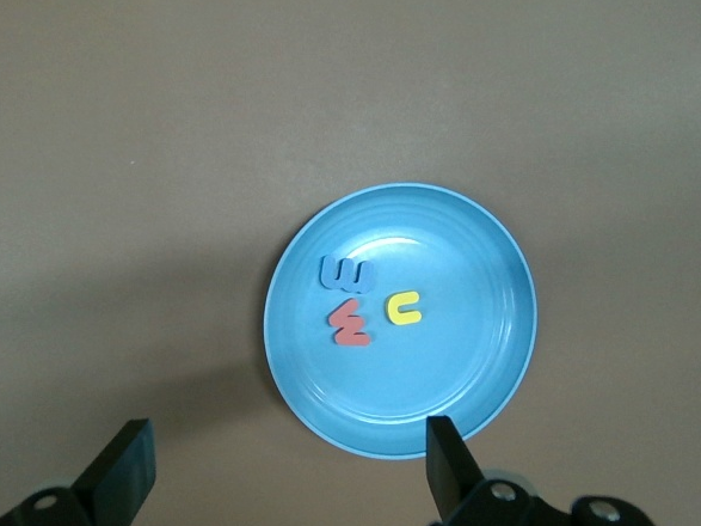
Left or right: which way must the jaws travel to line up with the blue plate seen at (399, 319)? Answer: right
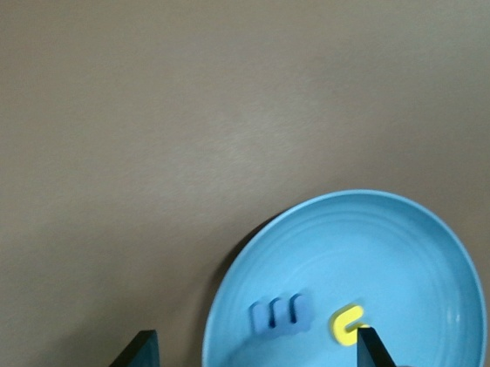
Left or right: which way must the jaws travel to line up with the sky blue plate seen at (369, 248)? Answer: right
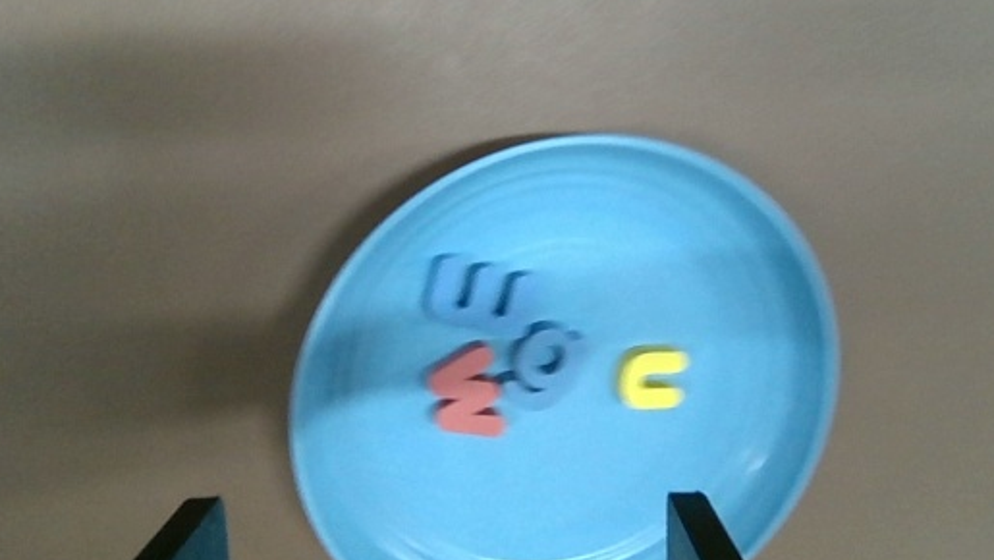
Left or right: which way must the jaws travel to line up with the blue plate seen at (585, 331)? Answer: right
